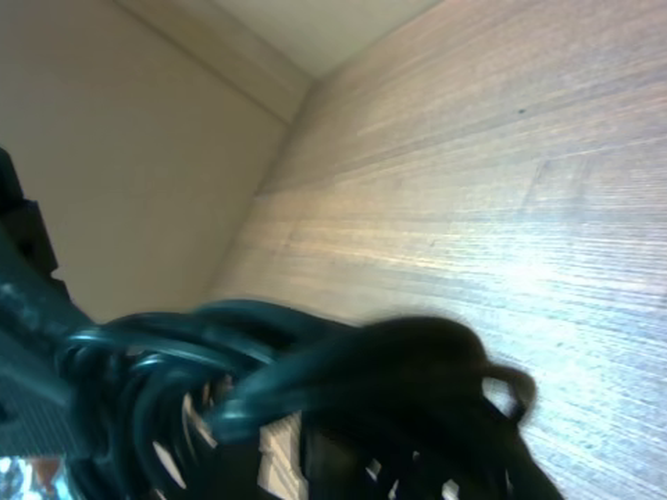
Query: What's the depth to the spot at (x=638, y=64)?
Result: ~32.3 cm
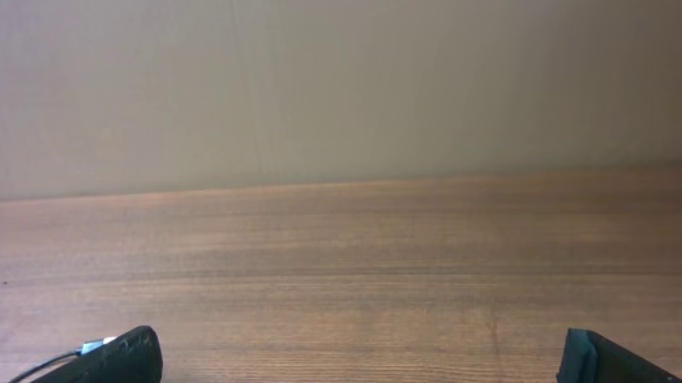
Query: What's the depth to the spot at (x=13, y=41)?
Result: ~62.4 cm
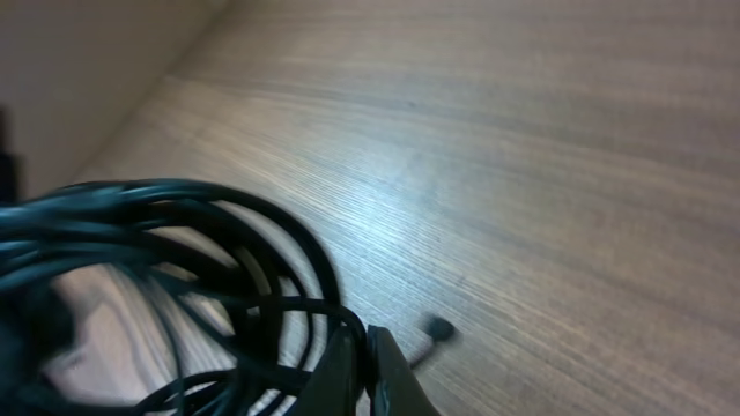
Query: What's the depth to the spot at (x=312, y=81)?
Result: ~50.7 cm
